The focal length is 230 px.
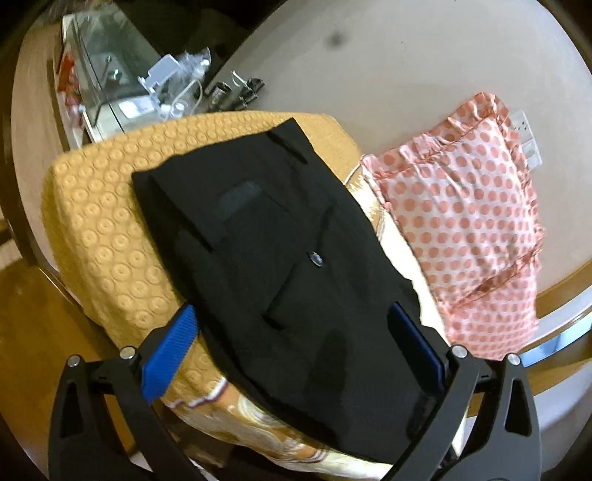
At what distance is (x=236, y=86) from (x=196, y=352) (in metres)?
0.683

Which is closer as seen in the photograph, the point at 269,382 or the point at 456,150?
the point at 269,382

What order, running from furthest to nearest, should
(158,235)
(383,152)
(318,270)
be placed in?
(383,152) → (318,270) → (158,235)

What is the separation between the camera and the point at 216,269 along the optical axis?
105 millimetres

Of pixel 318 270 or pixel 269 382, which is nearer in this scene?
pixel 269 382

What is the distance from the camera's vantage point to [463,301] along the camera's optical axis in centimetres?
56.3

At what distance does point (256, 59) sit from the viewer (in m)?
0.515

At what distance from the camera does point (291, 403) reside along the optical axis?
97 mm

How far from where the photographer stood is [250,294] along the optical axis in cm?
11.3

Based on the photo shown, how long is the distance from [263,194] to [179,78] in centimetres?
48.9

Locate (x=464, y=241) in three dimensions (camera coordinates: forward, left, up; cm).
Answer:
(43.9, -41.1, 0.3)

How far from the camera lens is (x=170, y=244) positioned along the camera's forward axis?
3.93 inches

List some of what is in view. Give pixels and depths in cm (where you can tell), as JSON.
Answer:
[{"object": "pink polka-dot pillow", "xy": [469, 222], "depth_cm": 42.0}, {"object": "yellow patterned blanket", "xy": [107, 222], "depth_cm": 8.6}, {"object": "glass cabinet", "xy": [111, 67]}]

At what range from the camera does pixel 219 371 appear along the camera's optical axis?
101 millimetres

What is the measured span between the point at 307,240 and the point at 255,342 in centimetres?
8.5

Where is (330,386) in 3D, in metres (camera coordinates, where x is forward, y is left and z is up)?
(0.116, -0.022, -0.086)

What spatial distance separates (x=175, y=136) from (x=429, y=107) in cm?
58.4

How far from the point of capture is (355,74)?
0.461m
